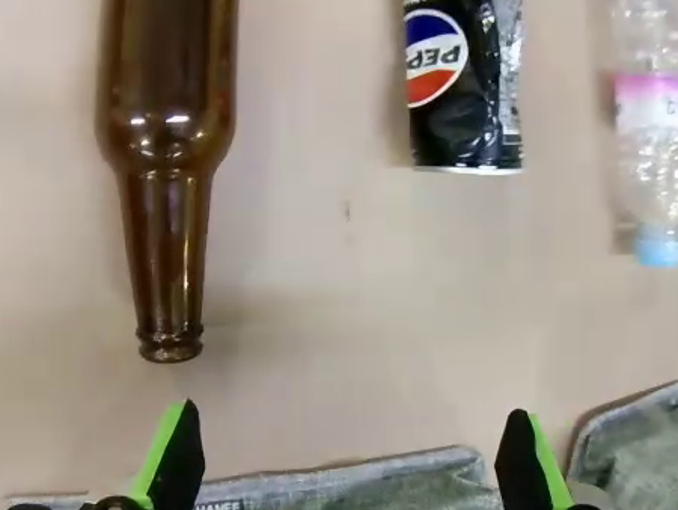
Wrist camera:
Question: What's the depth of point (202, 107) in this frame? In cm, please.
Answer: 18.3

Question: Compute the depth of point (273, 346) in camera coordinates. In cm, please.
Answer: 25.8

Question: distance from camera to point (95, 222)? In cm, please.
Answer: 22.4

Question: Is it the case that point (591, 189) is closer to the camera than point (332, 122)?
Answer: no

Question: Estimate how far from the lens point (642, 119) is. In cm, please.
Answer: 27.2

